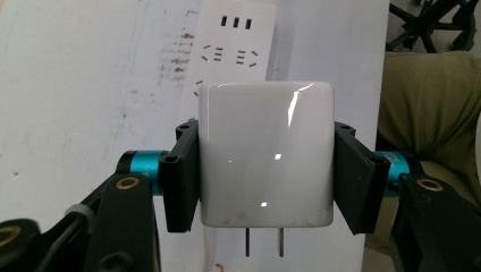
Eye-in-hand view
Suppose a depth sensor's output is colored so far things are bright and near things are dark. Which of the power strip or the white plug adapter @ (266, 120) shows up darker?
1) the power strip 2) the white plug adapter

2) the white plug adapter

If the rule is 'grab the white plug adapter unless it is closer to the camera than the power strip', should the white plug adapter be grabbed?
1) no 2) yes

1) no

